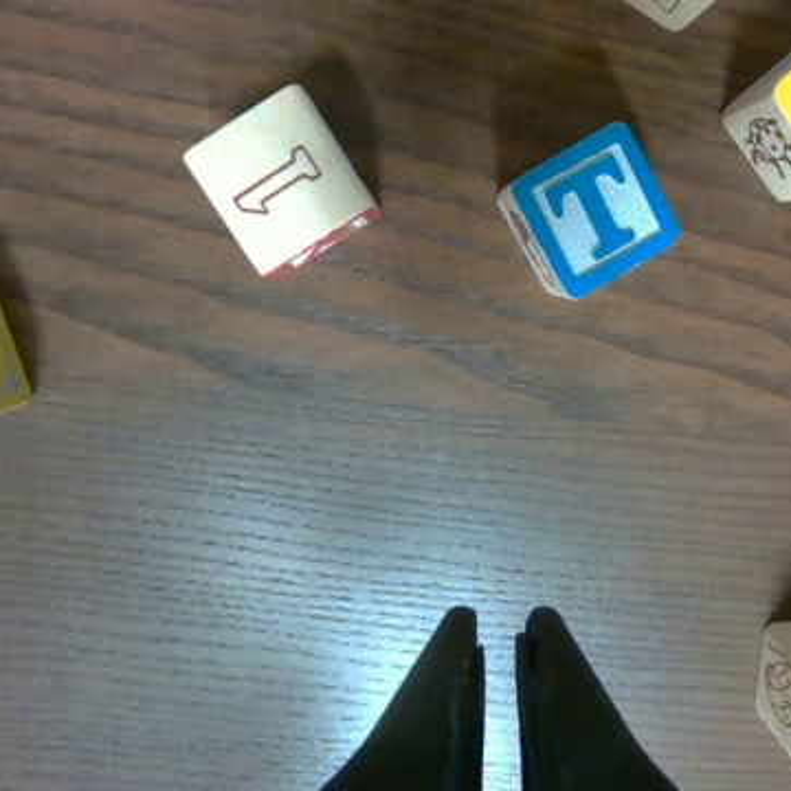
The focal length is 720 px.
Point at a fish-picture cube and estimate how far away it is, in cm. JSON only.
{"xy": [585, 207], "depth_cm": 16.0}
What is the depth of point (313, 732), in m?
0.211
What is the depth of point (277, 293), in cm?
18.6
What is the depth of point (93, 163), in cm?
17.6
